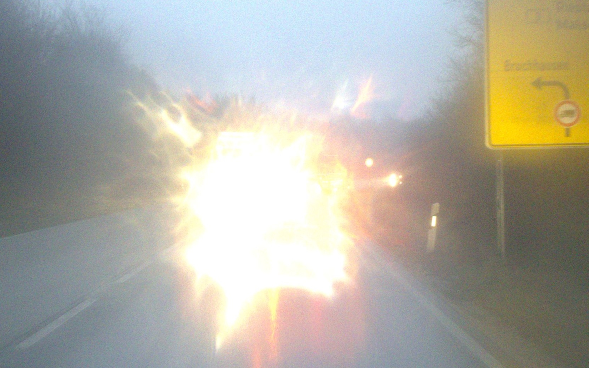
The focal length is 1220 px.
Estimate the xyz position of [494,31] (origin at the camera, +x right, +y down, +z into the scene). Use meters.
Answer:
(3.23, -2.43, 19.65)

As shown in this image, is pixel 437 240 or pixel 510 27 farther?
pixel 437 240

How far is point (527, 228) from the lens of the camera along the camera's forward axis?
19.7 metres

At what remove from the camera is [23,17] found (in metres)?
53.7

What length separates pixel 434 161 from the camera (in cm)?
1989

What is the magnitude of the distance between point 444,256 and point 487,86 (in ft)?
9.34

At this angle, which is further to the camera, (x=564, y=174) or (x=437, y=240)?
(x=437, y=240)

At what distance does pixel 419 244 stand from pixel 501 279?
4.67 ft

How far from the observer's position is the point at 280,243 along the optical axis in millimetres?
29068

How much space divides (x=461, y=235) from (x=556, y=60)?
3180mm

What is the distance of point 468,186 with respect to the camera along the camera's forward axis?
1977cm

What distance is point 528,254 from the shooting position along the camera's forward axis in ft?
64.7

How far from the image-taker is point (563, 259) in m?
19.6

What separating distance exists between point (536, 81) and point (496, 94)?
25.8 inches

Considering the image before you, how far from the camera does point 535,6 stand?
19.6 meters

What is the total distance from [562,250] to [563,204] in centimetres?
74

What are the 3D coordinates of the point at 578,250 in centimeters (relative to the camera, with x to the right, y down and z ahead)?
(456, 106, 1963)

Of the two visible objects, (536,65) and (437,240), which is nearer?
(536,65)

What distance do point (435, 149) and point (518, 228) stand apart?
1855 millimetres

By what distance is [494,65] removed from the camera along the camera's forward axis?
19.7 metres

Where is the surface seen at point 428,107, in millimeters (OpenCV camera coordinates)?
(2165, -1232, 19733)
